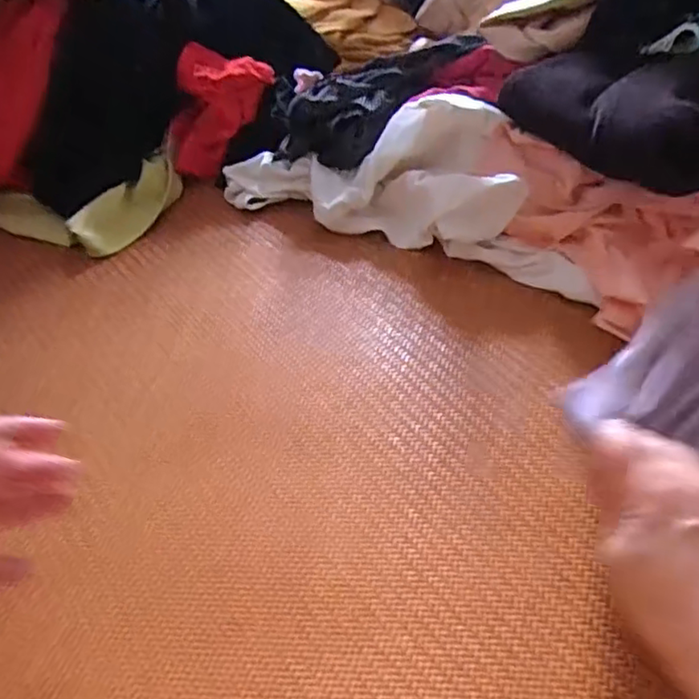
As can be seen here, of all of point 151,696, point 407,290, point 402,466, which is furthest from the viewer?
point 407,290

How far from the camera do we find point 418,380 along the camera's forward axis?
45.1 centimetres

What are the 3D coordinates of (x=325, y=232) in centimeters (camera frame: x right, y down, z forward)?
(-2.2, -10.8, 57.1)

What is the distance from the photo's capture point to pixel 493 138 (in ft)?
1.725

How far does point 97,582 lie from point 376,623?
6.61 inches

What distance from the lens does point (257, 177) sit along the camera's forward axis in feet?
1.991

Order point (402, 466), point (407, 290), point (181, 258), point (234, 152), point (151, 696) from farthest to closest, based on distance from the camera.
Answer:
point (234, 152)
point (181, 258)
point (407, 290)
point (402, 466)
point (151, 696)

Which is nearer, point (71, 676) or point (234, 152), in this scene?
point (71, 676)

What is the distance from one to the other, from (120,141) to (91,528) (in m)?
0.402

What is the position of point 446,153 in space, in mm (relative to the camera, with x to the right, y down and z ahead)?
(86, -174, 545)

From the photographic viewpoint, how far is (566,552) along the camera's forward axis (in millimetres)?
363

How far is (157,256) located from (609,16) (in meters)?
0.445

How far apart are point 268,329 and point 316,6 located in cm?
52.8

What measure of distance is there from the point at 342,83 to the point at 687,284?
36.8 centimetres

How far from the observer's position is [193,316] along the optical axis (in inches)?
20.43

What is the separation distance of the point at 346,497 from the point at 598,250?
0.925 ft

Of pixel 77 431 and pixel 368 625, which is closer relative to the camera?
pixel 368 625

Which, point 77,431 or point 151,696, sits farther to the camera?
point 77,431

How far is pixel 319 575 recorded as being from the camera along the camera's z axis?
0.367 m

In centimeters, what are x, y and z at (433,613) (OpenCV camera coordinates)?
(4.7, 14.8, 34.7)

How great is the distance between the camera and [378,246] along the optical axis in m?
0.554

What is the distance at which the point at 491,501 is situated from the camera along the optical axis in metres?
0.389

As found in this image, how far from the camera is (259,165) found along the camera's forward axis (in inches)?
23.94
